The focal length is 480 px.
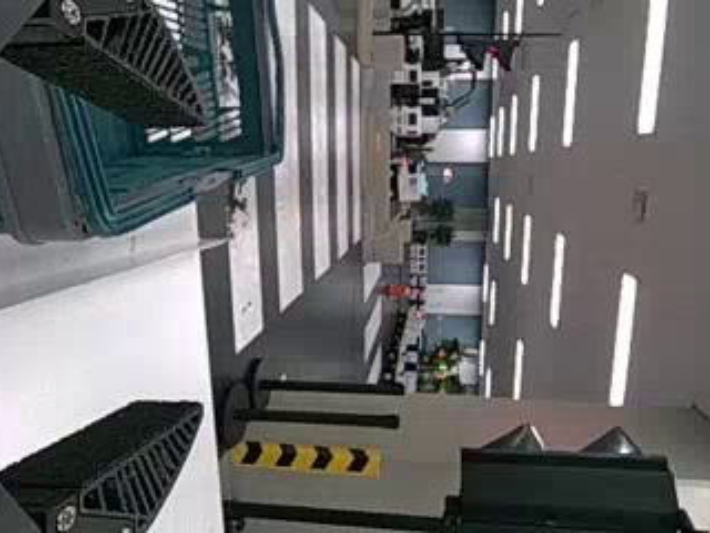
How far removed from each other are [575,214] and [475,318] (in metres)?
5.73

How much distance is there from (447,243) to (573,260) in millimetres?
5550

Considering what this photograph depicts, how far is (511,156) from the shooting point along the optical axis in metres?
9.95

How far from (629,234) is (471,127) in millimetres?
7415

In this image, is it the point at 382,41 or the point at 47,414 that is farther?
the point at 382,41

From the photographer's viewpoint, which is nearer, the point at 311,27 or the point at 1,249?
the point at 1,249

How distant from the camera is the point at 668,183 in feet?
10.79

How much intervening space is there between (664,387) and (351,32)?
4677 millimetres

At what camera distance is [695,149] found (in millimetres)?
2948

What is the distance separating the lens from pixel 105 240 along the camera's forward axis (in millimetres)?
483

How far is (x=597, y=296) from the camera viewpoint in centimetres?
470.7

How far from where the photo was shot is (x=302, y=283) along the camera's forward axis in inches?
152.13

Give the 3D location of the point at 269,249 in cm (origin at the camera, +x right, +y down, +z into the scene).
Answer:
(-53.4, -10.6, 308.7)

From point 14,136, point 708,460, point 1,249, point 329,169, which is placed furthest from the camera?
point 329,169

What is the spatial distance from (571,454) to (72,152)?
1.82m

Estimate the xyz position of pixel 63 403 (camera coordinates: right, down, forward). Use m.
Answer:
(-0.254, 0.120, 0.435)

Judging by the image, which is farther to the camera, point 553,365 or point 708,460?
point 553,365

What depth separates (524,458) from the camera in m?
1.66

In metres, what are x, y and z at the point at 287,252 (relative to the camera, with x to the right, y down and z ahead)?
(-0.468, -0.102, 3.419)

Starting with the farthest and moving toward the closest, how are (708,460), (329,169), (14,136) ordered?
(329,169)
(708,460)
(14,136)

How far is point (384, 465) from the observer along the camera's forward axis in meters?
2.44

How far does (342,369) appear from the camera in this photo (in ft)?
18.13

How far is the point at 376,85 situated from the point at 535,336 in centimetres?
455.5
